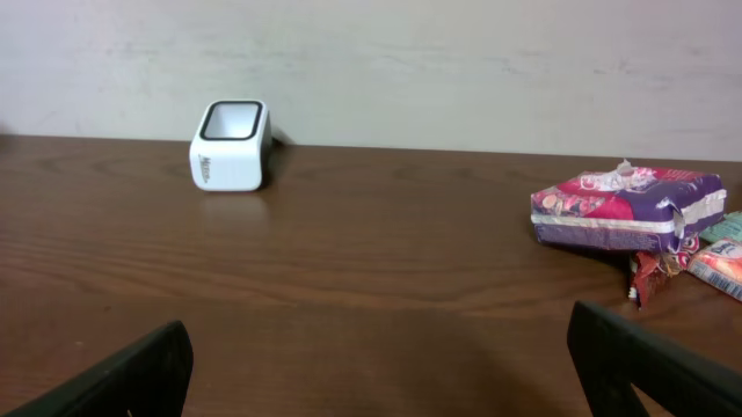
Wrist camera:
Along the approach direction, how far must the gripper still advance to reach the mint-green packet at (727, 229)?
Roughly 249 mm.
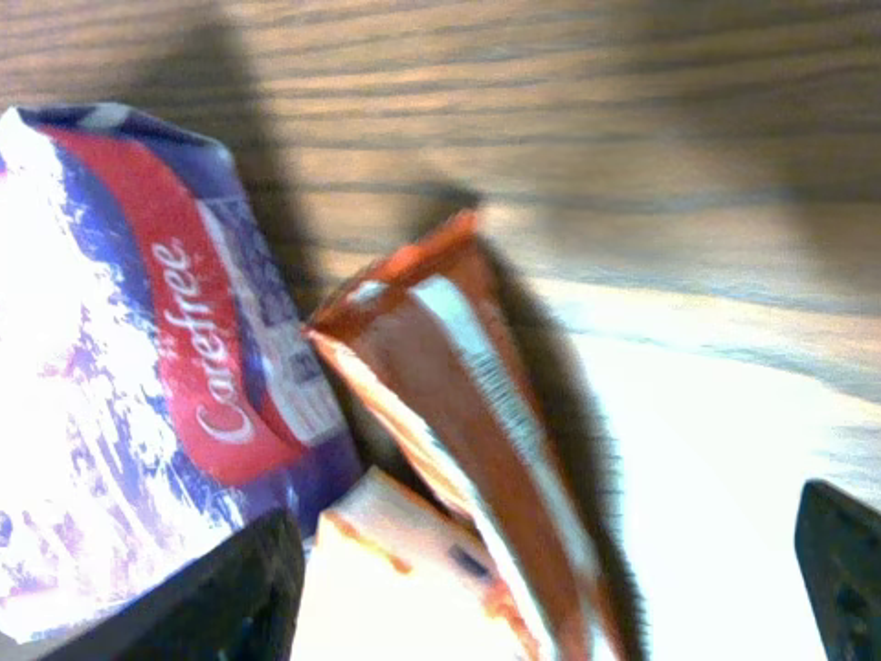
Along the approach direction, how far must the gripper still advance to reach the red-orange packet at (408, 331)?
Roughly 53 mm.
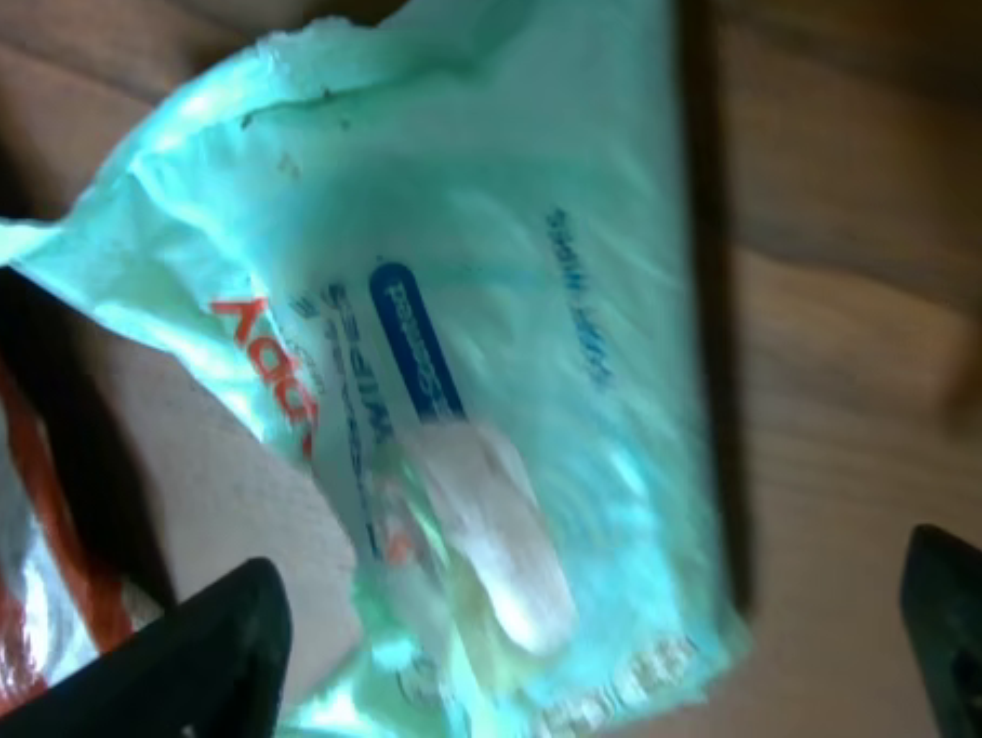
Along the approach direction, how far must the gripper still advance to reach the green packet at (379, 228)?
Roughly 16 mm.
